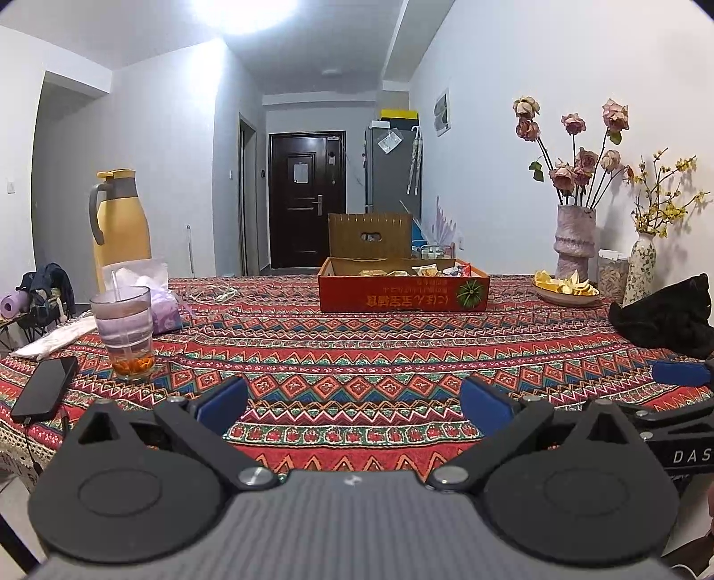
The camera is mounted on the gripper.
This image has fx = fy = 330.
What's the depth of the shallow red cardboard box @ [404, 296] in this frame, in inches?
Roughly 24.4 in.

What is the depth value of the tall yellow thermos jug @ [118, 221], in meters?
That's 0.543 m.

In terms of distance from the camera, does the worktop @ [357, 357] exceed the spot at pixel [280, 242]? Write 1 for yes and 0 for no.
0

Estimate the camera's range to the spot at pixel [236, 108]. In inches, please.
I'd estimate 123.2 in.

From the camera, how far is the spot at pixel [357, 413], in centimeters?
It's roughly 31.3 cm from the lens.

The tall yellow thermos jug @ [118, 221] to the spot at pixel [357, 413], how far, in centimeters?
Around 60.0 cm, point to point.

